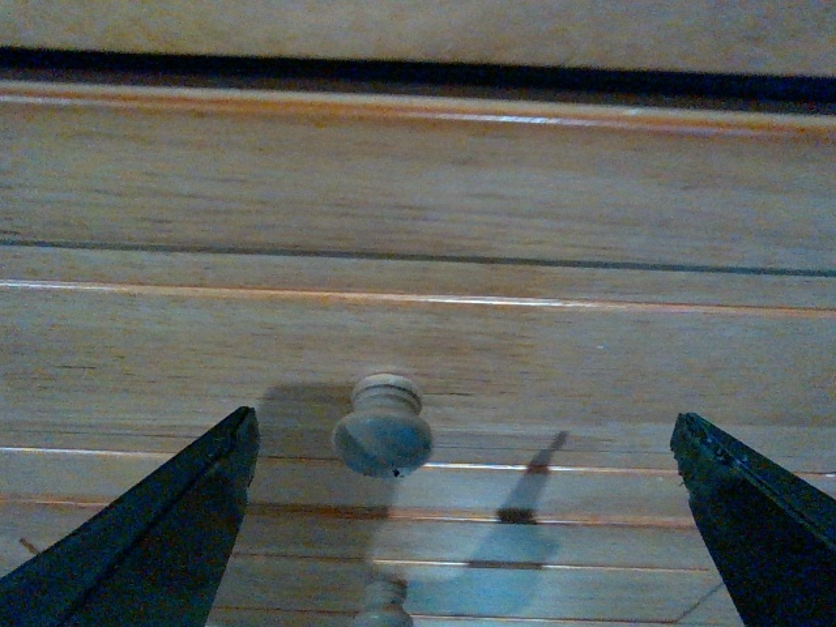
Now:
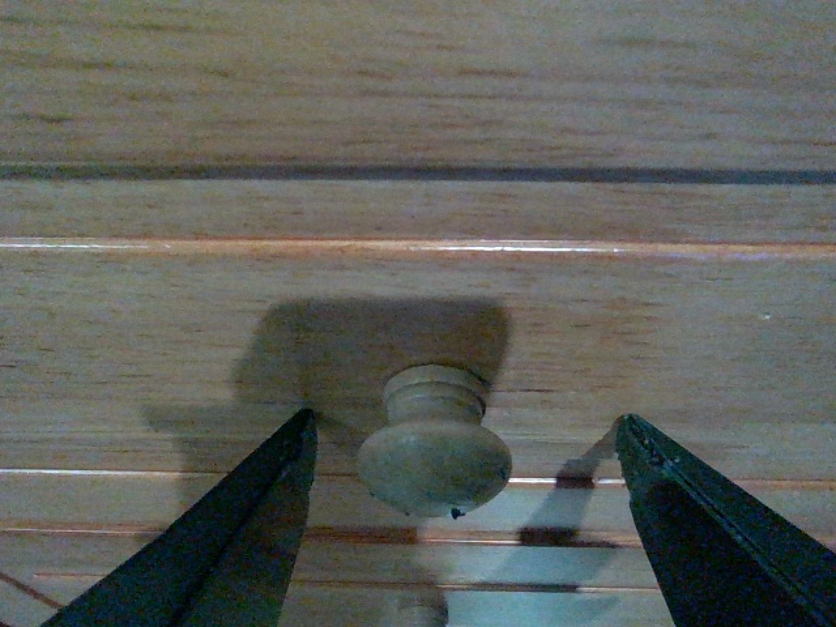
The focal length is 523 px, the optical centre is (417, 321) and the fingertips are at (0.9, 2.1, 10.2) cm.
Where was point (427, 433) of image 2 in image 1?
[377, 416]
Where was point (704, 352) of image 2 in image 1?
[567, 369]
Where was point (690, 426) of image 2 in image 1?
[566, 421]
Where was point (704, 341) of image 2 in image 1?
[566, 362]
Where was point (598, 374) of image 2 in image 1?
[499, 383]
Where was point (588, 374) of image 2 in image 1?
[492, 383]
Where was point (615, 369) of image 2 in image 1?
[510, 380]
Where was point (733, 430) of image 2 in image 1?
[600, 427]
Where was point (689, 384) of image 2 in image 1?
[562, 392]
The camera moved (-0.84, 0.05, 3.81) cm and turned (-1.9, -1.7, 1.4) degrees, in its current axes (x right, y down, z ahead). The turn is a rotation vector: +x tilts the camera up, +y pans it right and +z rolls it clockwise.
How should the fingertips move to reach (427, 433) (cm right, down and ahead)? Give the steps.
In image 1: (377, 416)
Lens distortion: small
With the camera's turn undone = (377, 416) rotated by (1.9, 1.7, -1.4) degrees = (395, 399)
Disparity in y = 399 - 433 = -34 px
Pixels from centre = 399 - 321 = 78 px
Depth = (focal length * move down - pixels from centre * move ahead) / disparity = (523 * 0.05 - 78 * 3.81) / (-34) = (26.15 - 297.18) / (-34) = -271.03 / (-34) = 8.0 cm
Right of the camera = (x - centre x) * depth / focal length = (427 - 417) * 8.0 / 523 = 0.2 cm
Down from the camera = (y - centre y) * depth / focal length = (433 - 321) * 8.0 / 523 = 1.7 cm
Offset = (right, down, depth) - fingertips = (0.2, 1.7, 8.0) - (0.9, 2.1, 10.2) = (-0.7, -0.4, -2.2) cm
Would closing now pinch that exact spot? maybe
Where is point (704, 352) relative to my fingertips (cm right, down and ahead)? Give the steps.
In image 1: (567, 369)
Lens distortion: small
With the camera's turn undone = (567, 369) rotated by (1.9, 1.7, -1.4) degrees = (584, 348)
Disparity in x = 584 - 704 = -120 px
Pixels from centre = 584 - 417 = 167 px
Depth = (focal length * move right - pixels from centre * move ahead) / disparity = (523 * (-0.84) - 167 * 3.81) / (-120) = (-439.32 - 636.27) / (-120) = -1075.59 / (-120) = 9.0 cm
Right of the camera = (x - centre x) * depth / focal length = (704 - 417) * 9.0 / 523 = 4.9 cm
Down from the camera = (y - centre y) * depth / focal length = (352 - 321) * 9.0 / 523 = 0.5 cm
Offset = (right, down, depth) - fingertips = (4.9, 0.5, 9.0) - (0.9, 2.1, 10.2) = (4.0, -1.6, -1.2) cm
Would closing now pinch that exact spot? no
